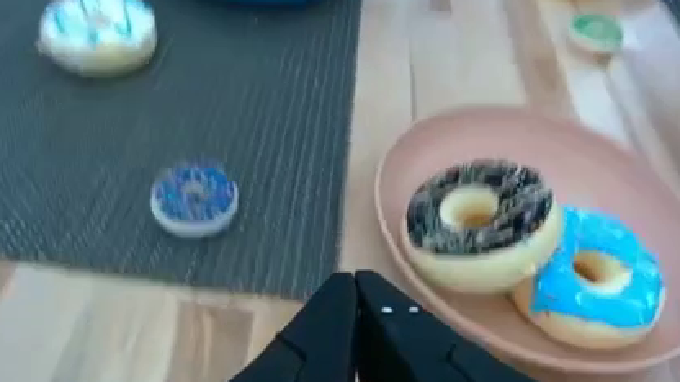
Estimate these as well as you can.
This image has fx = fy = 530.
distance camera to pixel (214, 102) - 38 centimetres
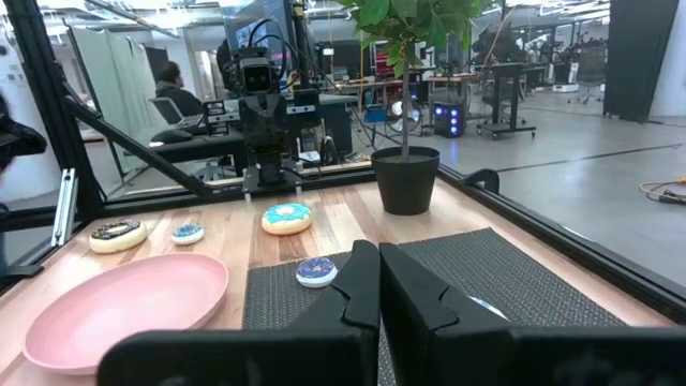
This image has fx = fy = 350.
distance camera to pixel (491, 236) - 50 centimetres
